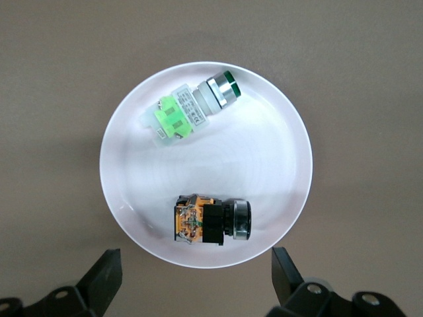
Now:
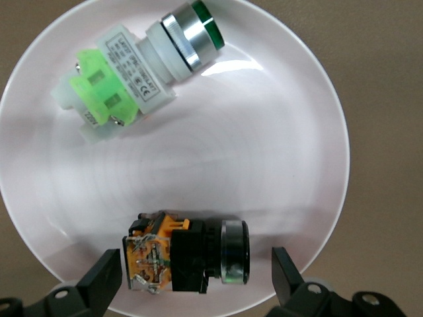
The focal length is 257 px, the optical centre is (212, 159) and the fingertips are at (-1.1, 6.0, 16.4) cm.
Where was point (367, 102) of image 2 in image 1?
[324, 129]
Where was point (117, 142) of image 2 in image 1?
[171, 148]
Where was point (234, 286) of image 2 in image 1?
[241, 241]
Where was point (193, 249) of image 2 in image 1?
[217, 215]
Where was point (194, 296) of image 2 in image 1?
[214, 247]
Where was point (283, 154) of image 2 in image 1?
[273, 160]
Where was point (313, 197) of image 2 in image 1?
[292, 188]
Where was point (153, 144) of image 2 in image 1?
[193, 150]
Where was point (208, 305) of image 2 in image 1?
[222, 255]
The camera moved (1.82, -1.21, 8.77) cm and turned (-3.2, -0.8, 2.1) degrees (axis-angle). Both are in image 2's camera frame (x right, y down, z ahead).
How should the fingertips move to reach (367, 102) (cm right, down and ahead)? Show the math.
Match in image 1: (324, 129)
Lens distortion: small
Corrected for the turn = (324, 129) rotated by (3.2, 0.8, -2.1) degrees = (328, 110)
Parallax in x = 328 - 367 = -39 px
Pixels from centre = 328 - 212 = 116 px
Depth = (focal length * move right - pixels from centre * move ahead) / parallax = (257 * 1.82 - 116 * 8.77) / (-39) = (467.74 - 1017.32) / (-39) = -549.58 / (-39) = 14.1 cm
Right of the camera = (x - centre x) * depth / focal length = (367 - 212) * 14.1 / 257 = 8.5 cm
Down from the camera = (y - centre y) * depth / focal length = (102 - 159) * 14.1 / 257 = -3.1 cm
From the fingertips = (right, down, depth) - fingertips = (8.5, -3.1, 14.1) - (-1.1, 6.0, 16.4) = (9.6, -9.1, -2.3) cm
Between the fingers? no
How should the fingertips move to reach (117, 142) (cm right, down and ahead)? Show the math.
Match in image 1: (171, 148)
Lens distortion: small
Corrected for the turn = (171, 148) rotated by (3.2, 0.8, -2.1) degrees = (174, 135)
Parallax in x = 174 - 117 = 57 px
Pixels from centre = 174 - 212 = -38 px
Depth = (focal length * move right - pixels from centre * move ahead) / parallax = (257 * 1.82 - (-38) * 8.77) / 57 = (467.74 - (-333.26)) / 57 = 801 / 57 = 14.1 cm
Right of the camera = (x - centre x) * depth / focal length = (117 - 212) * 14.1 / 257 = -5.2 cm
Down from the camera = (y - centre y) * depth / focal length = (142 - 159) * 14.1 / 257 = -0.9 cm
From the fingertips = (right, down, depth) - fingertips = (-5.2, -0.9, 14.1) - (-1.1, 6.0, 16.4) = (-4.1, -6.9, -2.3) cm
Between the fingers? no
